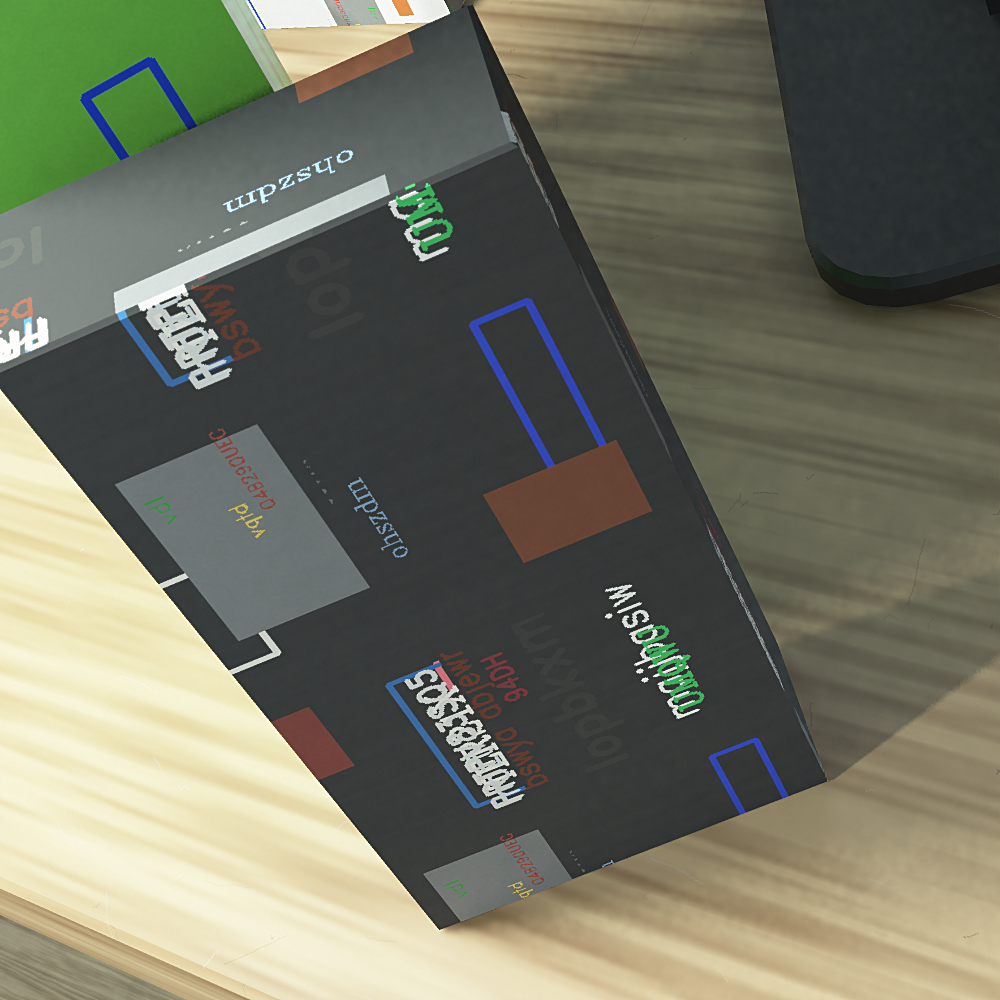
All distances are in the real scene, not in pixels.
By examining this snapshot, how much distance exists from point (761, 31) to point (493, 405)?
276mm

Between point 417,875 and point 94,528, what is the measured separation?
17.0cm

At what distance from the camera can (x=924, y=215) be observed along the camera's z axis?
0.507m

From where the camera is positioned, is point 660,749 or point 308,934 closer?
point 660,749

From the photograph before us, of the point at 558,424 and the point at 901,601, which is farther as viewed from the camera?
the point at 901,601

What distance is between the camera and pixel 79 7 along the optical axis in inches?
13.25

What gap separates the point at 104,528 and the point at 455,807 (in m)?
0.177

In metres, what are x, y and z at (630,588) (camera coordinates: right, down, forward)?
(0.023, 0.015, 0.381)

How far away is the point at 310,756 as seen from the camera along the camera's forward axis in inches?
15.66

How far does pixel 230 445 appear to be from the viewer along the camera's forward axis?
339mm

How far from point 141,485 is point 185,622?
0.622 ft

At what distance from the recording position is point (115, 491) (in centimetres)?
34.2

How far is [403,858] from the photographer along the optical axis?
1.396ft

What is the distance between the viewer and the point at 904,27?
55.1cm

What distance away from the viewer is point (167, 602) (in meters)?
0.534

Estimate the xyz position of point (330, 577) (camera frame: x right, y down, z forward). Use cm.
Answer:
(-2.8, 1.3, 36.5)

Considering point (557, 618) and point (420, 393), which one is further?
point (557, 618)
